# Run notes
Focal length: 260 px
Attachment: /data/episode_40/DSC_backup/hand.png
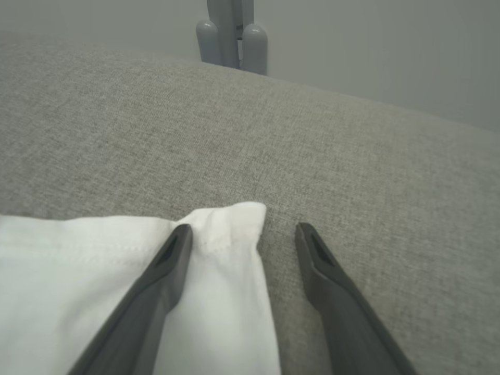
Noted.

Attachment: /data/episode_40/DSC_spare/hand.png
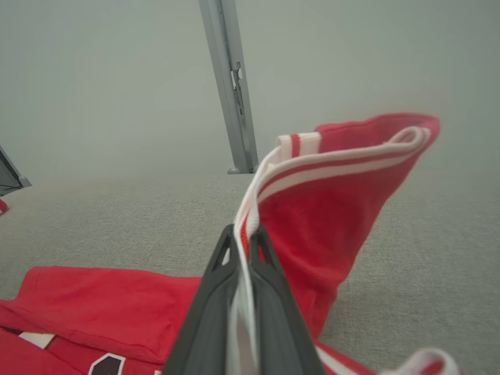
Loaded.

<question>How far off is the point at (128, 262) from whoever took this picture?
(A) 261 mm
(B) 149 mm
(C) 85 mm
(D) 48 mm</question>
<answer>A</answer>
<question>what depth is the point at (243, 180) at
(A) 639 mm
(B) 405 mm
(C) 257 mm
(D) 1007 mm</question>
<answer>B</answer>
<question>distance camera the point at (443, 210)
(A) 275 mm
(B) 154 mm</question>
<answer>A</answer>
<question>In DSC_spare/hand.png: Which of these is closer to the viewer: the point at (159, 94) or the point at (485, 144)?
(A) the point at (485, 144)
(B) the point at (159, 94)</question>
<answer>A</answer>
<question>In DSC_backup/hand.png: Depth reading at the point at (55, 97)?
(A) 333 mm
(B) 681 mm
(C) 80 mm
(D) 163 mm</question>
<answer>D</answer>
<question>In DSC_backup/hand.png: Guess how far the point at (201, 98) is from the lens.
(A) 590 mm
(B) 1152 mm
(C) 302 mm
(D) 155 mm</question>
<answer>D</answer>
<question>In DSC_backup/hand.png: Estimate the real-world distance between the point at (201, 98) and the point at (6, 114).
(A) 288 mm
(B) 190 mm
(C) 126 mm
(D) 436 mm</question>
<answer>C</answer>
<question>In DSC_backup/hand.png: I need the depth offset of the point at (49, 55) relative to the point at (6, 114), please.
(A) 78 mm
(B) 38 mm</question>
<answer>B</answer>
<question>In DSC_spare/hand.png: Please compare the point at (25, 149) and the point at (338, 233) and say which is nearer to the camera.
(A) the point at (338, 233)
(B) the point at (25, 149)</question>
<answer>A</answer>
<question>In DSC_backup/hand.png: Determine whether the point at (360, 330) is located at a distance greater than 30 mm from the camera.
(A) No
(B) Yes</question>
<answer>B</answer>
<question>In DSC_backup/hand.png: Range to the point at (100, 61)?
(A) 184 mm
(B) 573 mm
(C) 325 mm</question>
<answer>A</answer>
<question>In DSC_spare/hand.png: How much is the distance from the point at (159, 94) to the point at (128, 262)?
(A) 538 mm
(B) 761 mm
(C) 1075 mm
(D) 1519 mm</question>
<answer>A</answer>
